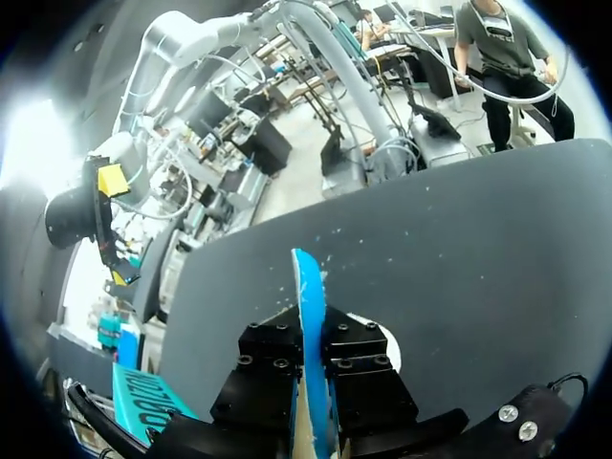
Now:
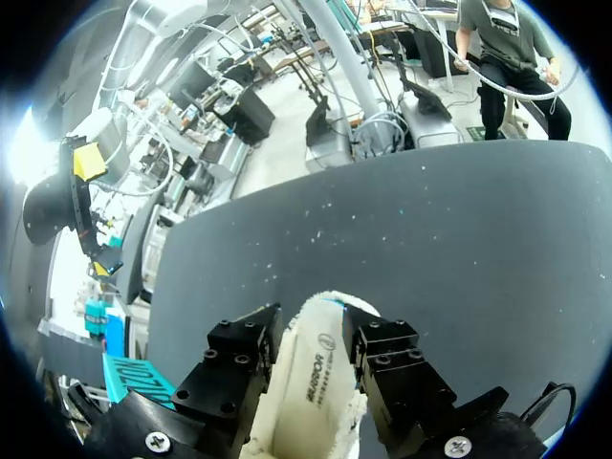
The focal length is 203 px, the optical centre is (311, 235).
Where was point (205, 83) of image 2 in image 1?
[222, 113]
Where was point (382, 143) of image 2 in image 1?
[395, 170]
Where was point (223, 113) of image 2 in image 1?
[241, 143]
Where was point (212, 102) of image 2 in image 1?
[230, 132]
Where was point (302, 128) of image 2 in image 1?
[318, 158]
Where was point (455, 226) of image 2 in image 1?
[462, 241]
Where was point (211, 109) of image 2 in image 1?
[229, 139]
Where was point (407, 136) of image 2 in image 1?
[420, 160]
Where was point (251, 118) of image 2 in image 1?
[269, 148]
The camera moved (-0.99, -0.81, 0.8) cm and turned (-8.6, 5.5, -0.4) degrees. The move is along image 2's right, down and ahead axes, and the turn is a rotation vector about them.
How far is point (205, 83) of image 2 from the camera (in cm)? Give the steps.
In image 1: (222, 113)
Lens distortion: too large to triangulate
Estimated depth ≈ 135.0 cm
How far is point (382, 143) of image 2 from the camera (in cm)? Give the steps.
In image 1: (395, 170)
Lens distortion: too large to triangulate
Estimated depth ≈ 92.5 cm
